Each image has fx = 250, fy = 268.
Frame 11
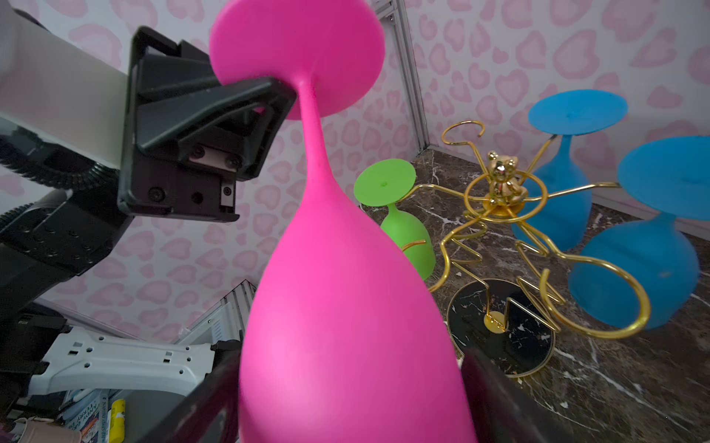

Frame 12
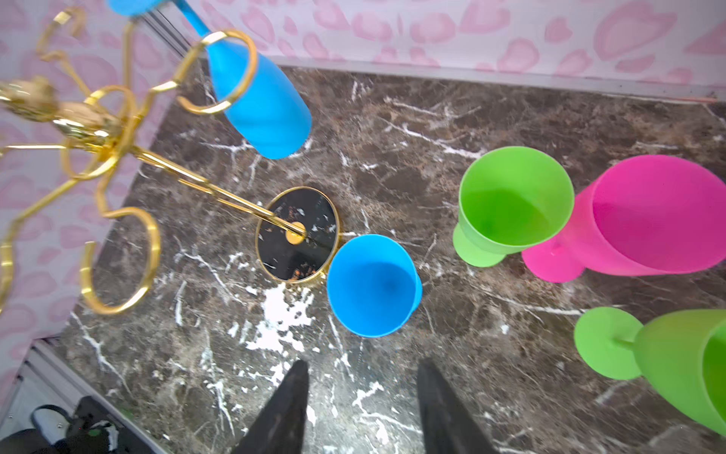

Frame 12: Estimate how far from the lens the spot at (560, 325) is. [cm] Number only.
31.6
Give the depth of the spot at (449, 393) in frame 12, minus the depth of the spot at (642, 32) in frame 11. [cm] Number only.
-27.9
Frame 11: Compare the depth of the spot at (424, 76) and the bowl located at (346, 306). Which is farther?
spot at (424, 76)
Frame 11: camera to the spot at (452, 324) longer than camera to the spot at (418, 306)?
Yes
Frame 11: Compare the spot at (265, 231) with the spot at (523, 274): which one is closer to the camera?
spot at (523, 274)
